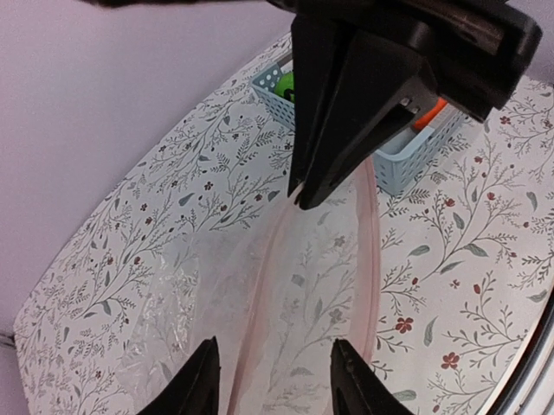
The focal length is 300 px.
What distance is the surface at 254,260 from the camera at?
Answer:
approx. 0.37 m
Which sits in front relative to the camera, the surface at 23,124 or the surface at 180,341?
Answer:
the surface at 180,341
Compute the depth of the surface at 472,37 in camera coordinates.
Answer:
approx. 0.06 m
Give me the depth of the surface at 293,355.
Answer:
approx. 0.29 m
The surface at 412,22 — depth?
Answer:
approx. 0.07 m
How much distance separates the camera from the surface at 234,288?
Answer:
approx. 0.36 m
